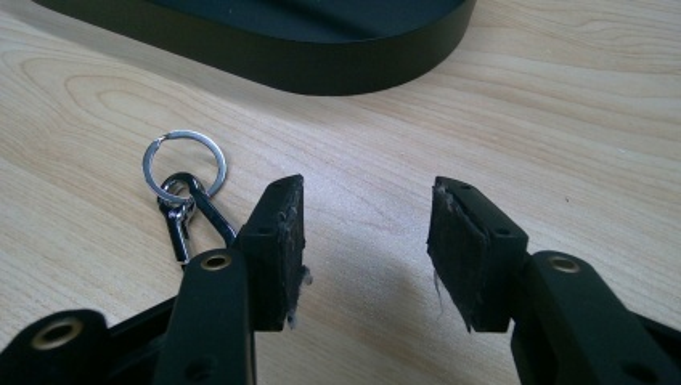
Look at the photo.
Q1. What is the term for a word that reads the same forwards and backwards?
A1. A palindrome

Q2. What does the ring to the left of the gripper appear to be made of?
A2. The ring appears to be made of shiny metal.

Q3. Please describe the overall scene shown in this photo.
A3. The photo shows the two black jaws of a gripper above a pale surface with a wood-grain pattern. A key ring attached to a dark clasp lies on the left, partly hidden behind the gripper. Part of a dark object with a rounded rim is visible at the top.

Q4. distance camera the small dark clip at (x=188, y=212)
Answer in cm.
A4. 12.9 cm

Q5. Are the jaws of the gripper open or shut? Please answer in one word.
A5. Open

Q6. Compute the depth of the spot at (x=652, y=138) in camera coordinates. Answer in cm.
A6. 14.9 cm

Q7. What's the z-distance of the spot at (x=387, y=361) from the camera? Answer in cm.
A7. 10.9 cm

